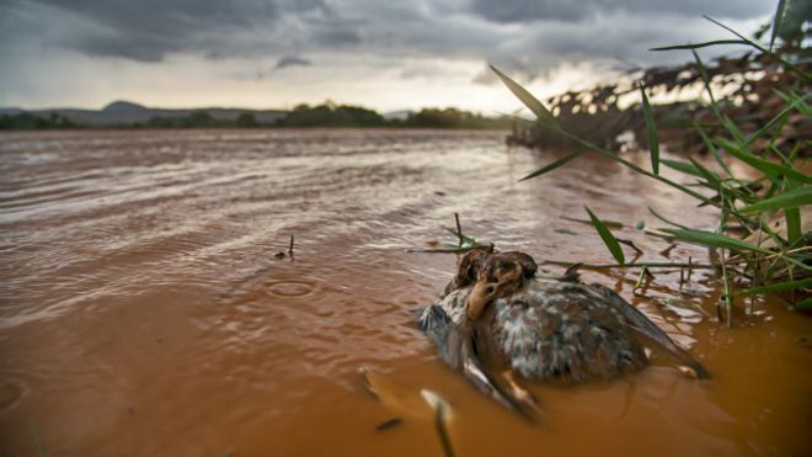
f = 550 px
- The spot at (502, 320) from the green grass blade at (714, 240), distance (millimetres)? Roughly is fine.
- About 192 millimeters
- Depth of the green grass blade at (714, 240) from the viewer (millimetres)? Roughly is fine.
- About 459 millimeters
- Please report the distance between the lens and the spot at (502, 320). Answer in millimetres. Roughly is fine.
- About 447 millimeters
- So how far away from us is the spot at (498, 311) in this picture (millimetres)? Roughly is fine.
- About 455 millimeters
- Checking: how far is the spot at (551, 360) from my camera right now (millimetres)? Roughly is fine.
- About 414 millimeters
